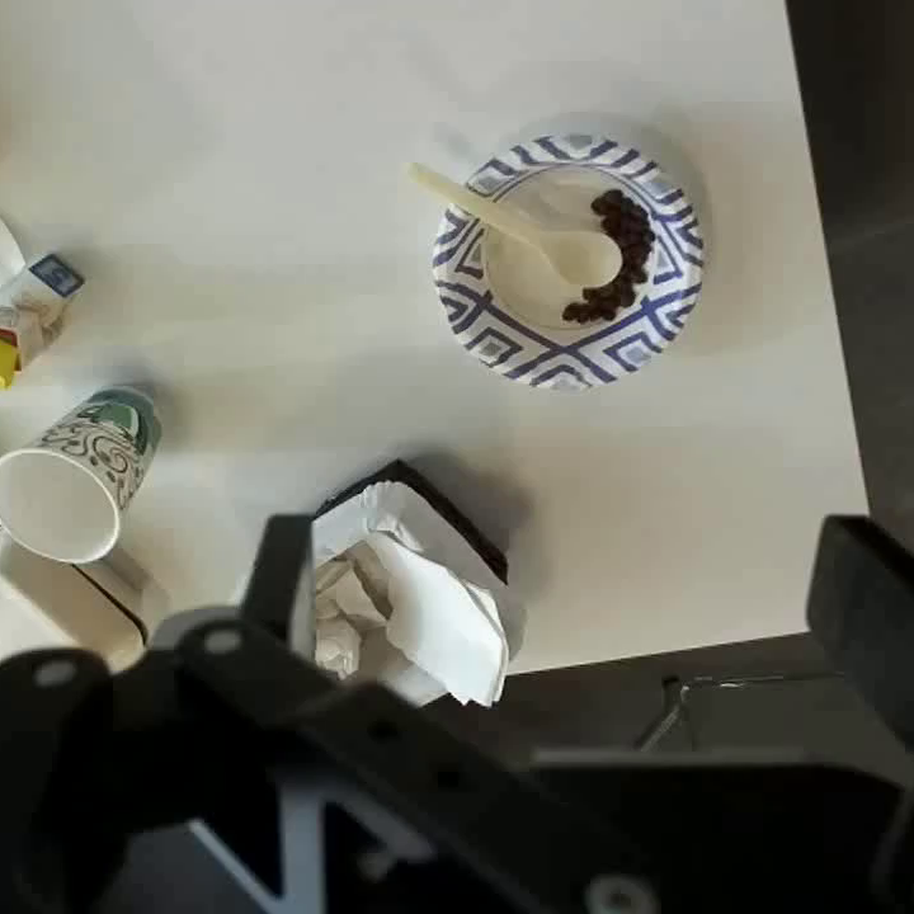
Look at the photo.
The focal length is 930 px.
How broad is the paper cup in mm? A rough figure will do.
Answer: 76
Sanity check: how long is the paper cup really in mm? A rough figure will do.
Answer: 120
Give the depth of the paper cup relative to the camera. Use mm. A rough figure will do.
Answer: 607
